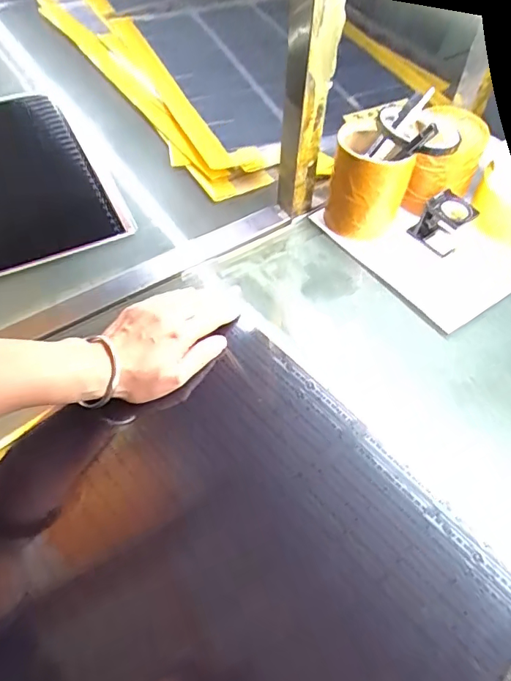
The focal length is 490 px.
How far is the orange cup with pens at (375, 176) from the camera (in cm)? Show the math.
Opposite edges: (375, 121), (355, 240)
Actual size ≈ 12.6 cm
Size in the image = sqrt((375 - 355)^2 + (240 - 121)^2) = 121 px
Distance = focal length * actual size / size in the image = 490 * 12.6 / 121 = 51.0 cm
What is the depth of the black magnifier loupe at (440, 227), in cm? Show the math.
Opposite edges: (462, 197), (426, 246)
Actual size ≈ 6.5 cm
Size in the image = sqrt((462 - 426)^2 + (246 - 197)^2) = 61 px
Distance = focal length * actual size / size in the image = 490 * 6.5 / 61 = 52.2 cm
